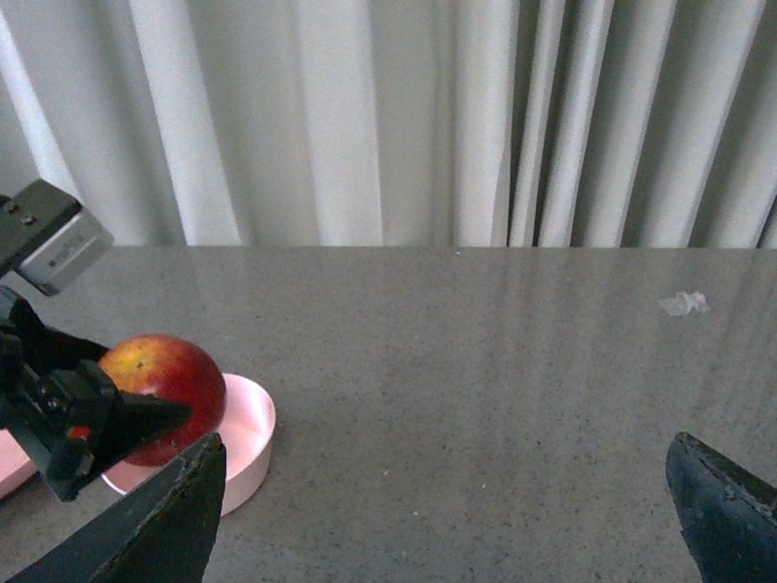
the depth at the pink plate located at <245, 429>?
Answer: I'd say 413 millimeters.
